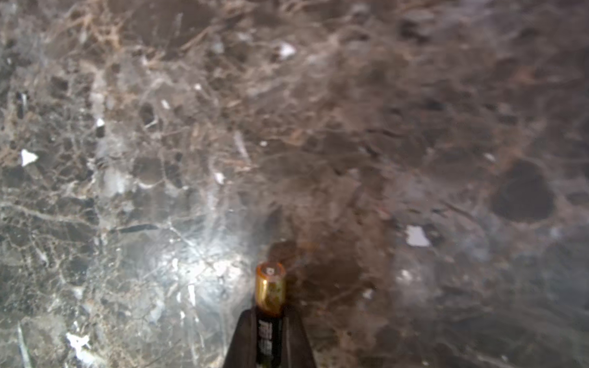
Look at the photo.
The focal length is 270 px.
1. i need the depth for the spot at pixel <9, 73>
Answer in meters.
Depth: 0.090 m.
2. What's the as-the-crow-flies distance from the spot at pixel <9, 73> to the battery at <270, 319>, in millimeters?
Somewhere around 132 mm.
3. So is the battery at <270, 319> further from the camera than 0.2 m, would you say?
No.
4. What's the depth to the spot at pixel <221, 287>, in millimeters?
Around 99 mm.
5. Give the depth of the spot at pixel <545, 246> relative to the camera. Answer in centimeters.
8.6 cm from the camera.
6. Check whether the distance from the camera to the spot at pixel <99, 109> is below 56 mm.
No.
